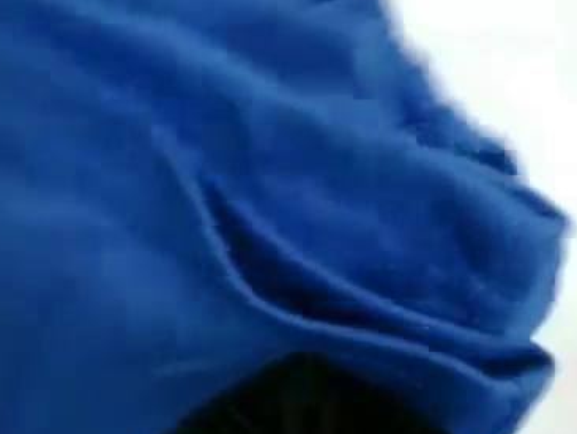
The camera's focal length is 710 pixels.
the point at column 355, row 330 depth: 12 cm
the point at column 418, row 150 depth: 12 cm
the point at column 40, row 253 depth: 12 cm
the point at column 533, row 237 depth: 12 cm
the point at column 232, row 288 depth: 12 cm
